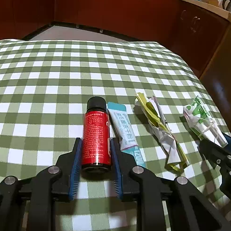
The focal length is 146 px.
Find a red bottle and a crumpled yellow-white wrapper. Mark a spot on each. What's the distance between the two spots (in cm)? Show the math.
Red bottle: at (95, 119), depth ≈ 12.3 cm
Crumpled yellow-white wrapper: at (160, 131), depth ≈ 13.7 cm
Difference in the image plane ≈ 6.7 cm
Depth difference = 13.7 − 12.3 = 1.4 cm
Total distance = √(difference in the image plane² + depth difference²) = √(6.7² + 1.4²) = 6.8 cm
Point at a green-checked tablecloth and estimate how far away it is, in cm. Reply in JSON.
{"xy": [26, 96], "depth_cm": 15.7}
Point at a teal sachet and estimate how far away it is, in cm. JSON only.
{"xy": [126, 131], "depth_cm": 13.1}
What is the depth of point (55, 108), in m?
0.152
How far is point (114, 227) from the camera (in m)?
0.085
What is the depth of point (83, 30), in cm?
166.9
